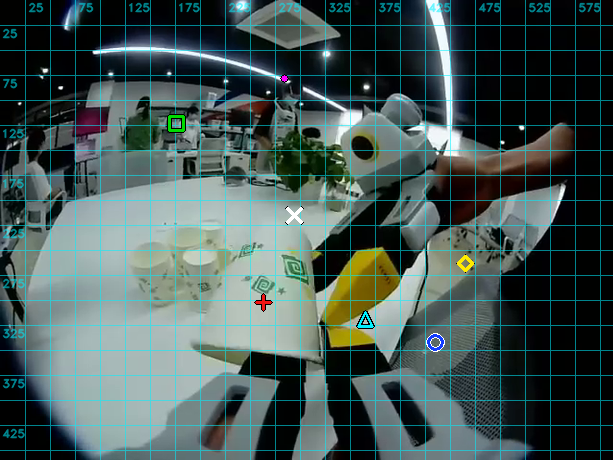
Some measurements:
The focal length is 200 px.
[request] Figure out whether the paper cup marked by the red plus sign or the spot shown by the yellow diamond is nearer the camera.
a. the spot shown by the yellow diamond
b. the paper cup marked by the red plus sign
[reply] b.
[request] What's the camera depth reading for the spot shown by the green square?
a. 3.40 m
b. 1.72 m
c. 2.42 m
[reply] a.
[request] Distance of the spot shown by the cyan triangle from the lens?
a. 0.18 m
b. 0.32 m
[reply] b.
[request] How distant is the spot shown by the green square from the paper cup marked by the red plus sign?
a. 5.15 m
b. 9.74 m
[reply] a.
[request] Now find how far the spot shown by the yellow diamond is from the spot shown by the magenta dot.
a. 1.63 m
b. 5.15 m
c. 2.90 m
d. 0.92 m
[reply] b.
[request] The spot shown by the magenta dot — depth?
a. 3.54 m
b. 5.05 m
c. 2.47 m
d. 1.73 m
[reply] a.
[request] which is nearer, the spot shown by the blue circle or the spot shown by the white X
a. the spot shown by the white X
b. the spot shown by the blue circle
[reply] b.
